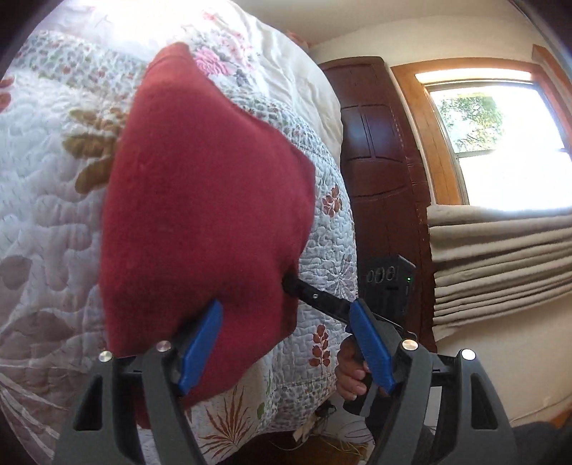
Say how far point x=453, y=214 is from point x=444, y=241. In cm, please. 12.3 cm or so.
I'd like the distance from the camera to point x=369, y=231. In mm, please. About 941 mm.
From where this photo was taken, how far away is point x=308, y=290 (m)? Around 0.230 m.
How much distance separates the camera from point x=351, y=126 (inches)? 39.2 in, roughly.
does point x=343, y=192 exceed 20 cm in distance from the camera Yep.
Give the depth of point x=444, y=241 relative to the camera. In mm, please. 752 mm or so.
